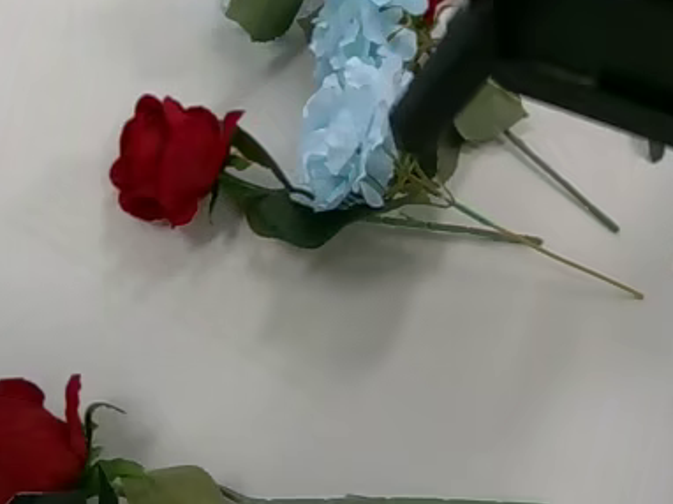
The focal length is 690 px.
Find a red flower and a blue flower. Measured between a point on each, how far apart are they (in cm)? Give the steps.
Red flower: pixel (166, 159), depth: about 41.4 cm
Blue flower: pixel (346, 143), depth: about 42.0 cm
Offset in the image plane: about 10.8 cm
Depth offset = 42.0 - 41.4 = 0.6 cm
Distance = sqrt(offset in the image plane^2 + depth offset^2) = sqrt(10.8^2 + 0.6^2) = 10.8 cm
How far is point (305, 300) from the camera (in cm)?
44.6
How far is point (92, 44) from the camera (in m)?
0.549
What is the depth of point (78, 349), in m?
0.382
